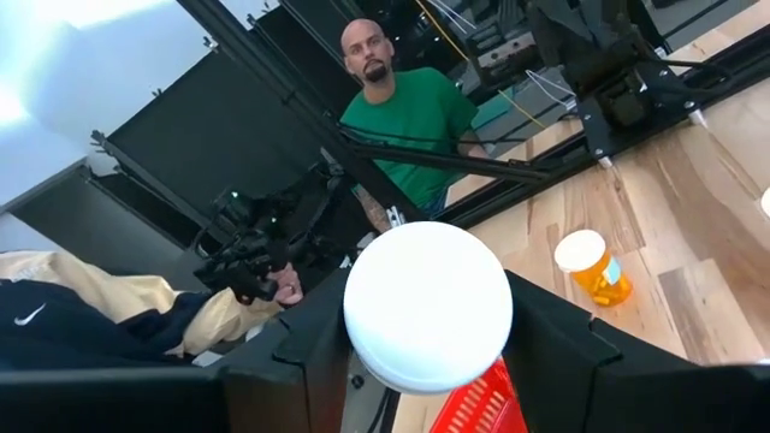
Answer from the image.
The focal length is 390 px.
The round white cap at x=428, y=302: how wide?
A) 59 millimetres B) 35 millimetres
B
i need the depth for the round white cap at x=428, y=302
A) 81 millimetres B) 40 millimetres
A
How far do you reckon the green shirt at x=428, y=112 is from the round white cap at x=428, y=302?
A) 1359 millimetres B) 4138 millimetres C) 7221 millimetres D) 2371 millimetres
A
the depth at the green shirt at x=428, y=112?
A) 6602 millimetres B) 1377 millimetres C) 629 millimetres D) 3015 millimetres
B
